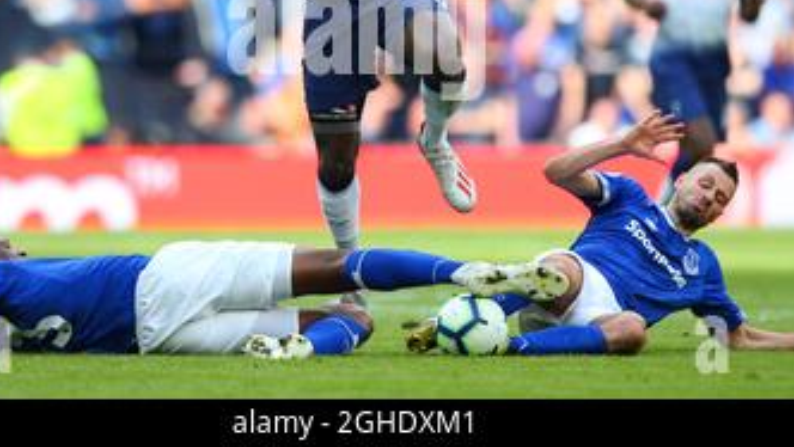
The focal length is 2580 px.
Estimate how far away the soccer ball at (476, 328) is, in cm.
1201.6
